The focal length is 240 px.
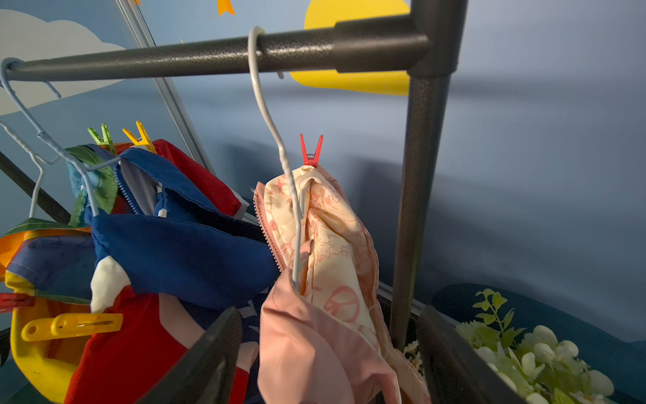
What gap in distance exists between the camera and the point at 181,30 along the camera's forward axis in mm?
528

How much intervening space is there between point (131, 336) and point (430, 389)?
0.854 ft

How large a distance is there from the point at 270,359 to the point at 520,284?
0.43 meters

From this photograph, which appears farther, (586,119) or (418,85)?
(586,119)

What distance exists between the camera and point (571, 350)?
0.839 ft

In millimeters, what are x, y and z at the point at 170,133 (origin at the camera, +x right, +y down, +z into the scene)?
(-480, -204, 744)

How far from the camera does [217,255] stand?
0.30 metres

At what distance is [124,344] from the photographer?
0.723ft

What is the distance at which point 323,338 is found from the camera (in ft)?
0.45

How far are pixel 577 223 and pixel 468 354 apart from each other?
1.127ft

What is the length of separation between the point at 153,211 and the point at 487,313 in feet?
1.52

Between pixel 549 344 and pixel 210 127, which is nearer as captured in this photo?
pixel 549 344

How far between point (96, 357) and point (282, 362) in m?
0.18

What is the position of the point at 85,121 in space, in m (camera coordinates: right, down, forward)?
(-0.599, -0.190, 0.591)

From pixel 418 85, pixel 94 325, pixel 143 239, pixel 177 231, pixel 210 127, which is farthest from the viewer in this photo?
pixel 210 127

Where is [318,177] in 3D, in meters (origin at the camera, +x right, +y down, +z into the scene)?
(-0.005, -0.026, 0.262)

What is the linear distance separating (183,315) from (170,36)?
2.020ft

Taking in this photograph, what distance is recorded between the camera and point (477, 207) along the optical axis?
1.178 ft

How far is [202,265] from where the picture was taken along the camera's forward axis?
291 millimetres

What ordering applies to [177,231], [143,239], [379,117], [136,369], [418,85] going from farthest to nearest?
[379,117]
[177,231]
[143,239]
[136,369]
[418,85]

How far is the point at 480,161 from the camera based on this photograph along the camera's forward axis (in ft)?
1.04

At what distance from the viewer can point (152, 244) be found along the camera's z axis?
25.8cm

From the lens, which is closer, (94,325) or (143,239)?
(94,325)
